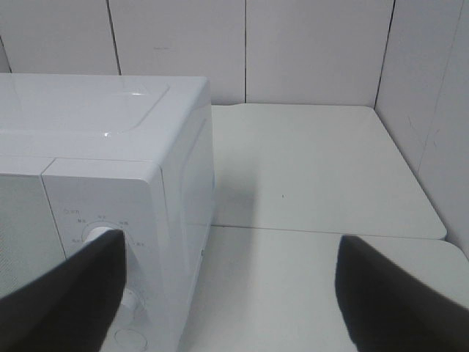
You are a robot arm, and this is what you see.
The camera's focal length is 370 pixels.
> the move, not forward, that aims the claw at the round button at (x=130, y=340), in m? Format: JSON Use signs: + is right and up.
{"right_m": -0.107, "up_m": -0.246}
> Range to the round button at (x=130, y=340), in m? Format: JSON
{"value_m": 0.396}
